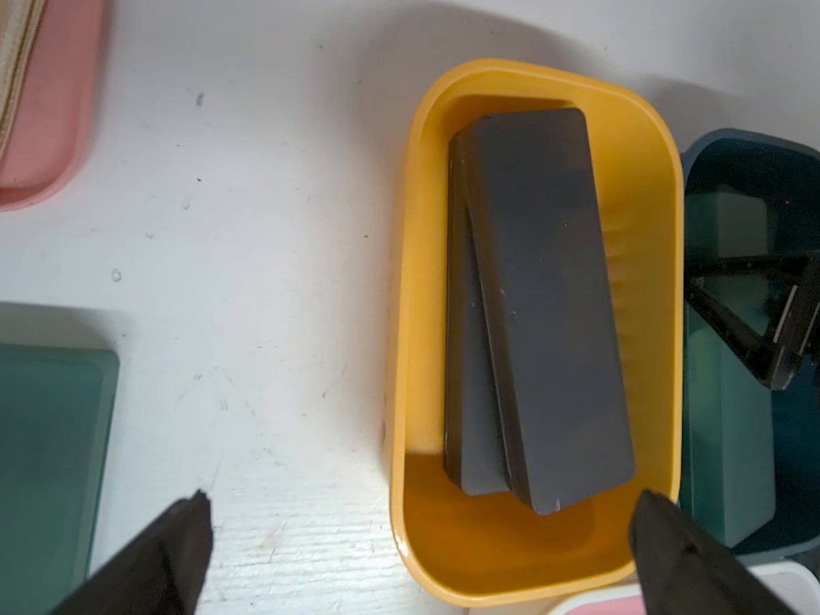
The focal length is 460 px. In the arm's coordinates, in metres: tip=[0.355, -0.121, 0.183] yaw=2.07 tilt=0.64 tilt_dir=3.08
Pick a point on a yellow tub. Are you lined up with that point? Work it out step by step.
Yellow tub: pixel (482, 552)
Spot straight below the gripper: (310, 374)
Offset right in the image ~ 0.080 m
Offset up in the image ~ -0.083 m
Image right, in the arm's axes = (cos(yaw), sin(yaw)) = (cos(2.07), sin(2.07)) = (-0.479, 0.878)
Image up, in the arm's axes = (-sin(yaw), cos(yaw)) = (-0.878, -0.479)
Move = offset right * image right + offset up * image up = 0.080 * (-0.479, 0.878) + (-0.083) * (-0.878, -0.479) = (0.035, 0.110) m
Target = tip + move = (0.355, -0.121) + (0.035, 0.110) = (0.390, -0.011) m
Distance to move = sqrt(0.035**2 + 0.110**2) = 0.115 m
Lined up (within 0.02 m)? 0.115 >= 0.02, so no
